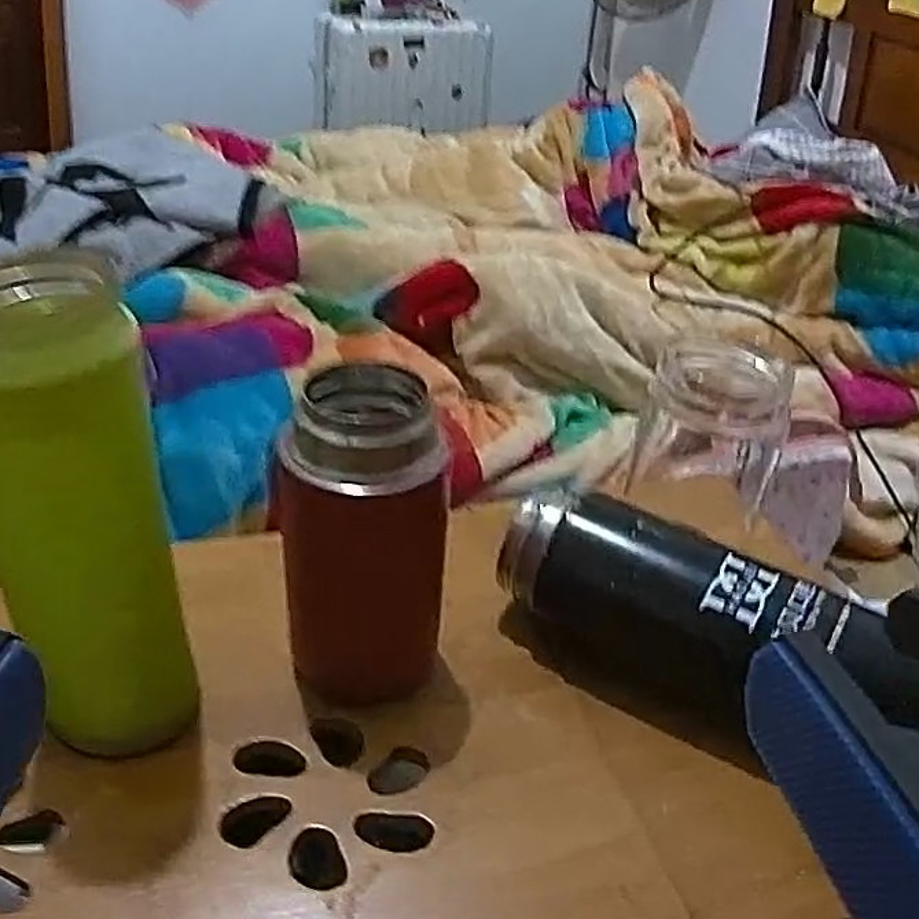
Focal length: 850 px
> Before I do anything, I need to know how wide the red-brown flask is. Measure in inches. Reply in plain English.
Width-wise, the red-brown flask comes in at 2.2 in.
